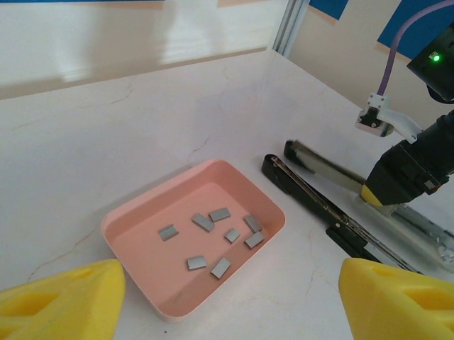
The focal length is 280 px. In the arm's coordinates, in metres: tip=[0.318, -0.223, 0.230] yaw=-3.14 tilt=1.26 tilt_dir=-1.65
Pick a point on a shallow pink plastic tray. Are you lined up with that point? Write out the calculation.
Shallow pink plastic tray: pixel (106, 226)
Where the gripper would land if lowered straight down: below the image
Error right in the image ≈ -0.092 m
Error up in the image ≈ 0.122 m
Image right, in the arm's axes = (cos(yaw), sin(yaw)) = (cos(-3.14), sin(-3.14)) = (-1.000, -0.002)
Image up, in the arm's axes = (-sin(yaw), cos(yaw)) = (0.002, -1.000)
Move = error right × image right + error up × image up = -0.092 × (-1.000, -0.002) + 0.122 × (0.002, -1.000) = (0.092, -0.122) m
New position = tip + move = (0.318, -0.223) + (0.092, -0.122) = (0.410, -0.345) m
Distance to move = √(0.092² + (-0.122)²) = 0.153 m
Lined up (within 0.02 m)? 0.153 ≥ 0.02, so no
